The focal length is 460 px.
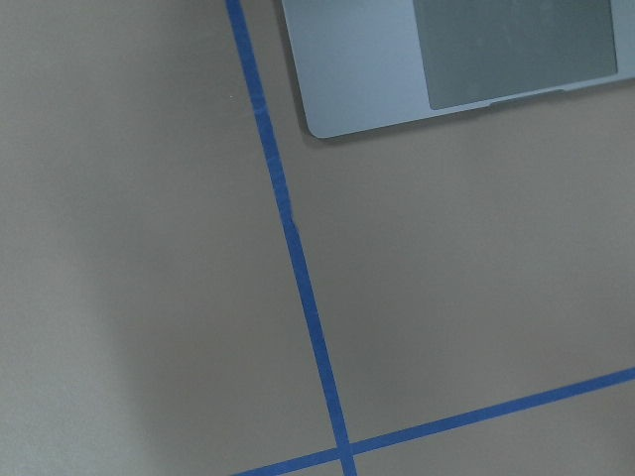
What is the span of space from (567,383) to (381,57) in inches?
11.20

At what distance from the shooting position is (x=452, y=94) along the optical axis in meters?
0.317

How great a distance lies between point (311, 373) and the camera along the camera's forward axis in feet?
1.120

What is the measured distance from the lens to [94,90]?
303 mm

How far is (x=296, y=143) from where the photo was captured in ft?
1.043

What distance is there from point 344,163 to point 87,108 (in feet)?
0.575

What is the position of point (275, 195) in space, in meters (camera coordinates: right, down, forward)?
(-0.029, -0.031, 0.322)

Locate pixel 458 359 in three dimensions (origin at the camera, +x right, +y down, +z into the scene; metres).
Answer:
(0.107, 0.091, 0.349)

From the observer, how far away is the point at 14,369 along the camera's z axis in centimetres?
32.4

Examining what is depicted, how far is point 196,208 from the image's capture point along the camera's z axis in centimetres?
31.9

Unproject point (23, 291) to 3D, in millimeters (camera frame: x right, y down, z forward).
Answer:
(-204, 35, 318)

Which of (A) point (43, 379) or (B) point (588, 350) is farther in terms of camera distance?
(B) point (588, 350)

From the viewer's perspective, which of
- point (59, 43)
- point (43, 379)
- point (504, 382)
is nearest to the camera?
point (59, 43)

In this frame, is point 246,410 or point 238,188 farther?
point 246,410

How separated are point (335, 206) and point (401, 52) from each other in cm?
11.3

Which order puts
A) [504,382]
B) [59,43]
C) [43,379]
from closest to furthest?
[59,43]
[43,379]
[504,382]

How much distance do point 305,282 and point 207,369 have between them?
0.095 m

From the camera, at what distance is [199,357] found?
13.13 inches

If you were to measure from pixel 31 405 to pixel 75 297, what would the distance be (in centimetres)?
8.7

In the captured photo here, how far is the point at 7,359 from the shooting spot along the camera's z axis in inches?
12.72

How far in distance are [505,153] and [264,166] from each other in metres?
0.172

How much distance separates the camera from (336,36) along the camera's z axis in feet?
1.003

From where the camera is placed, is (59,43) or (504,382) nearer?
(59,43)
